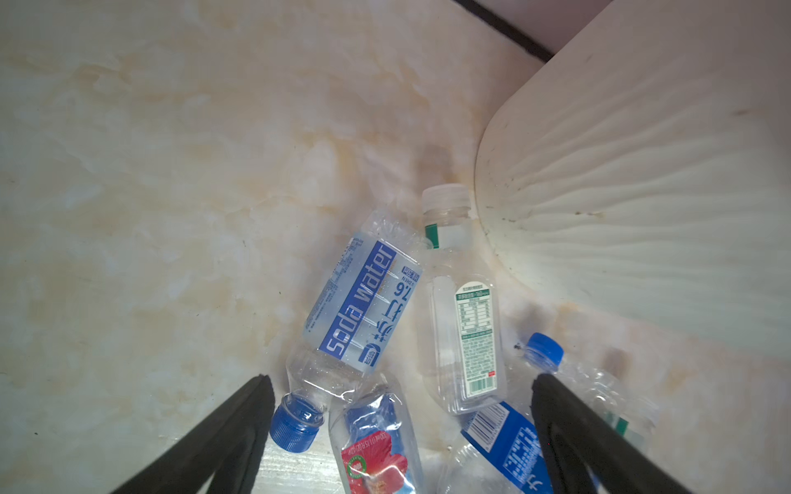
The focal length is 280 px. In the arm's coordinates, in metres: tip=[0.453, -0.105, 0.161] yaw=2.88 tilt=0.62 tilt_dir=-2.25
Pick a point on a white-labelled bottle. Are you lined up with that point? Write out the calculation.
White-labelled bottle: pixel (469, 329)
Where the gripper would land, going straight down: (357, 331)
Offset right in the image ≈ 0.082 m
Offset up in the image ≈ -0.004 m
Image right, in the arm's axes = (cos(yaw), sin(yaw)) = (cos(2.88), sin(2.88)) = (-0.966, 0.259)
Image up, in the arm's axes = (-sin(yaw), cos(yaw)) = (-0.259, -0.966)
Move = offset right · image right + offset up · image up = 0.082 · (-0.966, 0.259) + (-0.004) · (-0.259, -0.966) = (-0.078, 0.025) m
New position = tip + move = (0.453, -0.105) + (-0.078, 0.025) = (0.375, -0.080) m
Distance to move = √((-0.078)² + 0.025²) = 0.082 m
Lined up (within 0.02 m)? 0.082 ≥ 0.02, so no
